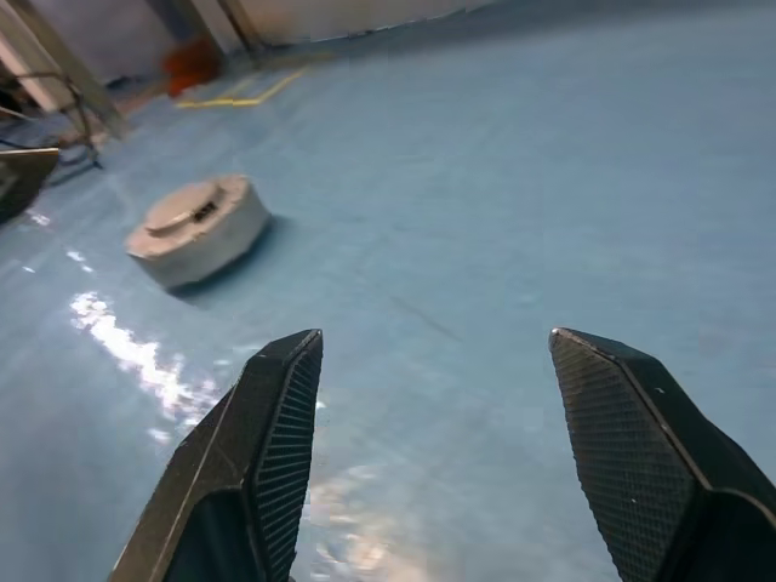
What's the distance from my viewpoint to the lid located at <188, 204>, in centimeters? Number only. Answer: 32.4
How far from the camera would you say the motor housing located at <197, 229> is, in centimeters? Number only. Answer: 30.6
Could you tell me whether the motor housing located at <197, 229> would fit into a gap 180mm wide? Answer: yes
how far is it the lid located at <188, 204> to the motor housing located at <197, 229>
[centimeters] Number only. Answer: 2.9
